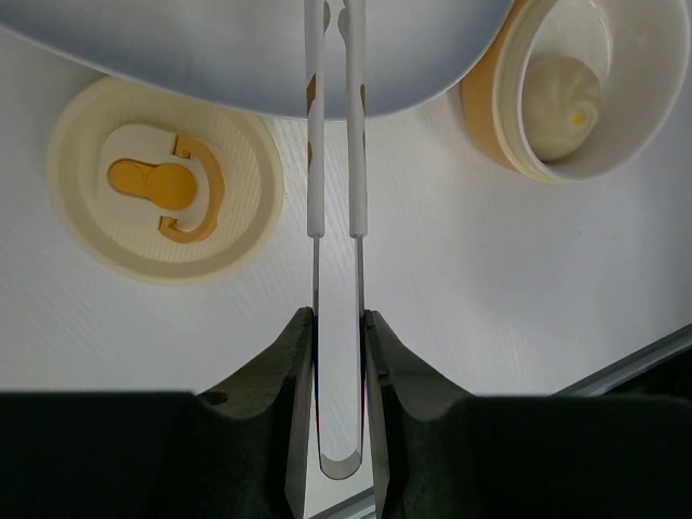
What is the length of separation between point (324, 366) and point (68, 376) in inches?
6.62

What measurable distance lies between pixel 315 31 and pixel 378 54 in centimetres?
10.5

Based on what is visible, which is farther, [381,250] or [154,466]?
[381,250]

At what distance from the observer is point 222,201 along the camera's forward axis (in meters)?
0.231

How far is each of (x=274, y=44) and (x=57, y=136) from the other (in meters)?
0.112

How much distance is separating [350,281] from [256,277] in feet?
0.212

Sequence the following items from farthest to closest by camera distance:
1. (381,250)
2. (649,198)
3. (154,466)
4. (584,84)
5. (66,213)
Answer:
(649,198) > (381,250) > (584,84) > (66,213) > (154,466)

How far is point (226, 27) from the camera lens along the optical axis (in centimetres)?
20.3

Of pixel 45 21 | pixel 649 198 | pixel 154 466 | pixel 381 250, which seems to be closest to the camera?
pixel 154 466

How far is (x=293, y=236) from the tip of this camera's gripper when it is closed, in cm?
12.7

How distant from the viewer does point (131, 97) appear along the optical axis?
7.84 inches

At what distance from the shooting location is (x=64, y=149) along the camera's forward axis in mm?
198

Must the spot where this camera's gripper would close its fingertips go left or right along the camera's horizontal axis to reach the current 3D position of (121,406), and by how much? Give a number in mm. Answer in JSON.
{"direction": "left", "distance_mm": 16}

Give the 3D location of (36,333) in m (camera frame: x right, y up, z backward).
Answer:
(-0.183, -0.041, -0.245)

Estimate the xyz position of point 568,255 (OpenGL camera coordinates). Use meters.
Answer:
(0.180, 0.006, -0.343)

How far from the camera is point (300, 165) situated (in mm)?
250

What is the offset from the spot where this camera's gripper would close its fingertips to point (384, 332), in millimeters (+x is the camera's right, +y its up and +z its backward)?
(12, 0, 33)

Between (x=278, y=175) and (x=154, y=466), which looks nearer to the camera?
(x=154, y=466)

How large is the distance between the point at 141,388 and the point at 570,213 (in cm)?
33.7

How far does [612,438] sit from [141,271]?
242 millimetres

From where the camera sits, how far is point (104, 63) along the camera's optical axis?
17.4 cm

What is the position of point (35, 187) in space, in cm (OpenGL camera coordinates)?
(-16.1, 3.9, -21.4)

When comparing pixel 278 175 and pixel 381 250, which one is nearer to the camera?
pixel 278 175

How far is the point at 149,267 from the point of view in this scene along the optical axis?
0.769 ft

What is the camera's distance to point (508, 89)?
214 mm

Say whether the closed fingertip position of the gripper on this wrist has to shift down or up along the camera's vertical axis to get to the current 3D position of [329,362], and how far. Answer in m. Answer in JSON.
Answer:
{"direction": "down", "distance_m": 0.056}

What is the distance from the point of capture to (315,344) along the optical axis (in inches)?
4.93
